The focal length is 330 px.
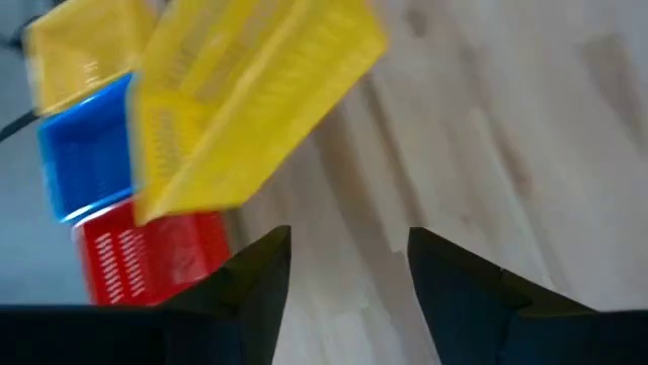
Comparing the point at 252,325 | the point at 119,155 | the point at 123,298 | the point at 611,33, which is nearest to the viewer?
the point at 252,325

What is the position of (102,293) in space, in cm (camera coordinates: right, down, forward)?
(-24.5, 11.8, 35.5)

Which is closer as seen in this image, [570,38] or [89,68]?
[570,38]

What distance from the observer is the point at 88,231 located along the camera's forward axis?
14.24 inches

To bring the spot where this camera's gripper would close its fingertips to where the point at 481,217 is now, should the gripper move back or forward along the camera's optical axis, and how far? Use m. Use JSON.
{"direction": "forward", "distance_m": 0.218}

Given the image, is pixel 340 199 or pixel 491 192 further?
pixel 340 199

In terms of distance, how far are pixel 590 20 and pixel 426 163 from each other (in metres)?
0.196

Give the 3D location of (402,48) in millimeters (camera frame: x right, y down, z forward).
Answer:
(83, -150, 356)

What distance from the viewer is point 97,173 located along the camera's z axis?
0.407m

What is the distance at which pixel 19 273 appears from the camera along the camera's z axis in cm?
153.5

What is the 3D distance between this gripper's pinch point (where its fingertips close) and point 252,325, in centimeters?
5.2

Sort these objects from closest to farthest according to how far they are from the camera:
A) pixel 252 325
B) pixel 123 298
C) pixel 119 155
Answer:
1. pixel 252 325
2. pixel 123 298
3. pixel 119 155

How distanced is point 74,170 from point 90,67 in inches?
5.05

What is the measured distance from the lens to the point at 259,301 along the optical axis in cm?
6.9

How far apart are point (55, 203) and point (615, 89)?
576mm

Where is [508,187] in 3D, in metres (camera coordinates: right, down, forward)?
(0.179, 0.001, 0.320)

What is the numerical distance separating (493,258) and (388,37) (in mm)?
258

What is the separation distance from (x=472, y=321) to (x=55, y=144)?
464 mm

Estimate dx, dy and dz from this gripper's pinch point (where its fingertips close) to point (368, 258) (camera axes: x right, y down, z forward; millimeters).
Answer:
(36, 61, 253)

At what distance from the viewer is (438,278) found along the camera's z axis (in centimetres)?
8.4

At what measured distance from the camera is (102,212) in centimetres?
34.3

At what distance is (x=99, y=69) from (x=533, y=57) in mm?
484

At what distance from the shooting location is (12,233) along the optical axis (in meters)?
1.561

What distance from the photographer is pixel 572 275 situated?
305 millimetres

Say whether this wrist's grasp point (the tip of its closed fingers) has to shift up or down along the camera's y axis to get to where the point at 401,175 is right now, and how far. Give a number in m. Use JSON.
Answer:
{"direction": "up", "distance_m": 0.030}

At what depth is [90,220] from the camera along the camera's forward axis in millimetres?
350

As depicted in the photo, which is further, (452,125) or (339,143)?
(339,143)
